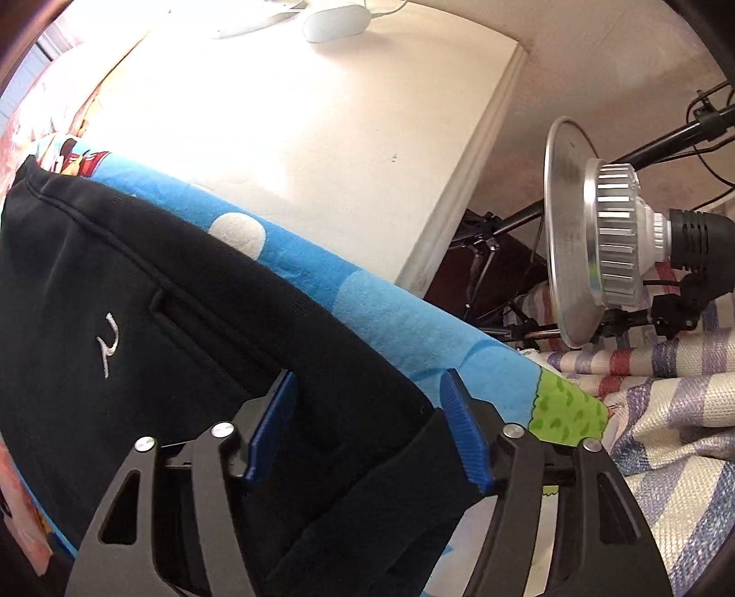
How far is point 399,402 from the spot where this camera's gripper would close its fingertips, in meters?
0.03

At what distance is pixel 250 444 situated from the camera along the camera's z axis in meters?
0.07

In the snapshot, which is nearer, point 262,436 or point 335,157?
point 262,436

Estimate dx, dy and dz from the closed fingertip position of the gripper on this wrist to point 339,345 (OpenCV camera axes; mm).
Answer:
(-13, -21, -21)

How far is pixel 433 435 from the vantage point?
0.338 ft

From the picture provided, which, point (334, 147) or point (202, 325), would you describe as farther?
point (334, 147)

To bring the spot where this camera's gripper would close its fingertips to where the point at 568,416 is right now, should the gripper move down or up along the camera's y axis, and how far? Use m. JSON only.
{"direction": "down", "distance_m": 0.027}

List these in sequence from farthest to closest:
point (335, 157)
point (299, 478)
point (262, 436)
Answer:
point (335, 157) > point (299, 478) > point (262, 436)

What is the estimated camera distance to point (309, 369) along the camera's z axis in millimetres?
105

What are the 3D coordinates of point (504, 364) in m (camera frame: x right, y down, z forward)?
(0.063, 0.028, 0.120)

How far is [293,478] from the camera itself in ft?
0.33

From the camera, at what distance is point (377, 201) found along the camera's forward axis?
158 millimetres

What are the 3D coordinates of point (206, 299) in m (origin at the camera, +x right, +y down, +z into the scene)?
(-0.067, -0.002, 0.104)

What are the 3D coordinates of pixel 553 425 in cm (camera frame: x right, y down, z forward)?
(10.0, 6.6, 12.1)

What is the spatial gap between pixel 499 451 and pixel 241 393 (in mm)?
96

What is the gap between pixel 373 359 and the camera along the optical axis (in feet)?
0.36

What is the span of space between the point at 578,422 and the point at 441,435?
0.10 m

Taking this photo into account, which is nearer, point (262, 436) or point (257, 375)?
point (262, 436)

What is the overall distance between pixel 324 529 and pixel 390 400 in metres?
0.07

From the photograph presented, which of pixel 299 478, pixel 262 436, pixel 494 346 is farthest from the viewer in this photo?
pixel 494 346

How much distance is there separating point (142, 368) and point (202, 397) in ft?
0.13

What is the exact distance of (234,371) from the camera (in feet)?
0.34

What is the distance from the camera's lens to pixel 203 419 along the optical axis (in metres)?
0.10

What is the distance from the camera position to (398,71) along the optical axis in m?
0.18

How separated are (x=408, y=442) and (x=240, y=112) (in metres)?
0.24

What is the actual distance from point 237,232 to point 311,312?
5.4 cm

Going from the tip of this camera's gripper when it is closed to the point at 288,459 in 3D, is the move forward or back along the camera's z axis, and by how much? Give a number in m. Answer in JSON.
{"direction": "back", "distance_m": 0.029}
